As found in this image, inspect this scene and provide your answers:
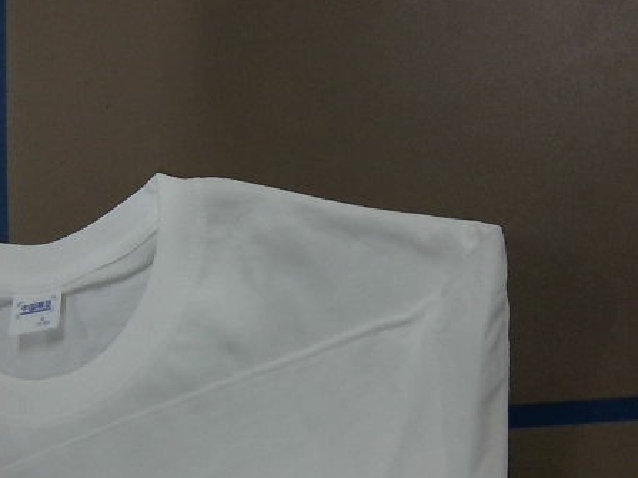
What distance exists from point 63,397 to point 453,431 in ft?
0.684

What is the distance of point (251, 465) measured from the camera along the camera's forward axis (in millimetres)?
324

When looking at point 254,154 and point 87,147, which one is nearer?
point 254,154

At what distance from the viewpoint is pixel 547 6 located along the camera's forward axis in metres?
0.320

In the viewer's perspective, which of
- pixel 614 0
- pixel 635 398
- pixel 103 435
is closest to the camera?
pixel 635 398

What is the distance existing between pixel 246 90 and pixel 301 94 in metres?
0.032

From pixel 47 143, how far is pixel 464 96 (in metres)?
0.242

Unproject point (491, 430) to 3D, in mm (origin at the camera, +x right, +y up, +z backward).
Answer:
(74, -82, -285)

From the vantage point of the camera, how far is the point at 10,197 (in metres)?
0.392

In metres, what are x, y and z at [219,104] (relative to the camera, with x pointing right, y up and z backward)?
(-0.055, 0.074, -0.363)

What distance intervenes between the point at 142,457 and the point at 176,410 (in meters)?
0.030

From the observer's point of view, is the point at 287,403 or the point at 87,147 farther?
the point at 87,147

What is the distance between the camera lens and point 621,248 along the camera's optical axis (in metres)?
0.295

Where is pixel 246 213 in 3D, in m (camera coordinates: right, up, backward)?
(-0.038, 0.014, -0.346)

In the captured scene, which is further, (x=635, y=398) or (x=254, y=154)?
(x=254, y=154)

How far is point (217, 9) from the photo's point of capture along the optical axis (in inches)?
14.65

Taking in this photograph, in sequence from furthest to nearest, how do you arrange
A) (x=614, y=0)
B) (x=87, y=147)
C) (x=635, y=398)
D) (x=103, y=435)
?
(x=87, y=147) > (x=103, y=435) > (x=614, y=0) > (x=635, y=398)

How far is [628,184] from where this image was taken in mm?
298

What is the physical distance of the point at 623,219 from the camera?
0.297 meters

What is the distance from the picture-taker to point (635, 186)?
0.975 ft

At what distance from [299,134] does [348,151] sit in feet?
0.096

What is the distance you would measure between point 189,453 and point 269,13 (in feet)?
0.777

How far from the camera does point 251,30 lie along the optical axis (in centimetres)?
36.4
